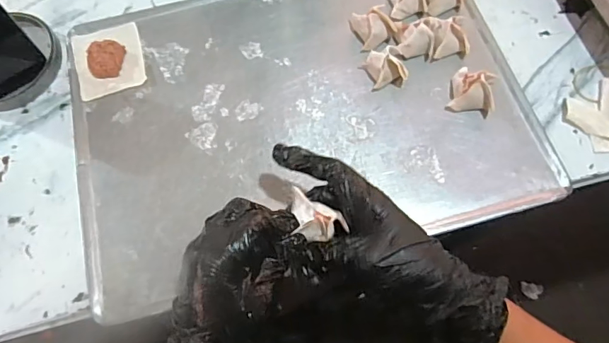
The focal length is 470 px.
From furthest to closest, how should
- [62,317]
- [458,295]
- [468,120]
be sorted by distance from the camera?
[468,120], [62,317], [458,295]

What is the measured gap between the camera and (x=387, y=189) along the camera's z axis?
45.6 centimetres

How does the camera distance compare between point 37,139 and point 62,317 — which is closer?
point 62,317

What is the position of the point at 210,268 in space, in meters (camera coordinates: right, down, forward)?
(-0.060, 0.061, 0.300)

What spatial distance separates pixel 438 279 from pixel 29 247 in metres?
0.371

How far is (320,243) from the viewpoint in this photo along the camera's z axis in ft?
1.135

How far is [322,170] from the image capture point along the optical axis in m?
0.363

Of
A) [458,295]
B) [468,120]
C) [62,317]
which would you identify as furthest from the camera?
[468,120]

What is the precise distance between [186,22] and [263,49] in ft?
0.319

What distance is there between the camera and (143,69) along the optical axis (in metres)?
0.501

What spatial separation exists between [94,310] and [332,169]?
25.1 centimetres

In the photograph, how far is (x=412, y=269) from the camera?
0.320 m

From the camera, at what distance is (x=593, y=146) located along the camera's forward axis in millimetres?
462

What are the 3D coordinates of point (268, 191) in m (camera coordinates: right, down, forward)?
(-0.036, 0.018, 0.457)

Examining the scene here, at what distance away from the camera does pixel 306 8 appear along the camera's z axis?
0.522 metres

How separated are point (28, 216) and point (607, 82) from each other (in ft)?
1.947

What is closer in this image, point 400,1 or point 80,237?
point 80,237

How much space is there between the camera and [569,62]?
0.495 meters

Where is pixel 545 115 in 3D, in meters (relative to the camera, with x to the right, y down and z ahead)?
(0.242, -0.057, 0.472)

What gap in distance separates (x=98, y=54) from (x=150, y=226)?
0.202 meters

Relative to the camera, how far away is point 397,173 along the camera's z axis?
0.459 metres

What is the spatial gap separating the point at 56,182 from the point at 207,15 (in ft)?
0.792
